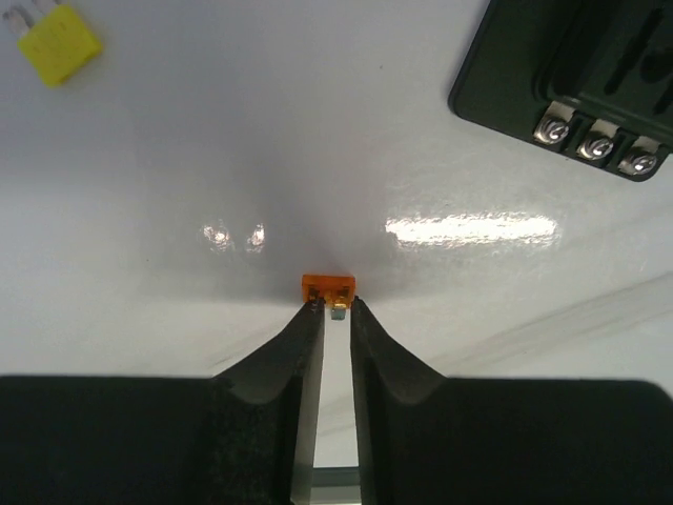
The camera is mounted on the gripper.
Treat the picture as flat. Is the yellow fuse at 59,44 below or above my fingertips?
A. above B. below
A.
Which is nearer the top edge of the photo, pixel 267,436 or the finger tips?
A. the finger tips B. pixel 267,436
A.
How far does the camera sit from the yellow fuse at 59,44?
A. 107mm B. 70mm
A.
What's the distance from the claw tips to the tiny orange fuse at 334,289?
8mm
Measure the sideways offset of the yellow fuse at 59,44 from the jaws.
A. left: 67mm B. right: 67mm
A.
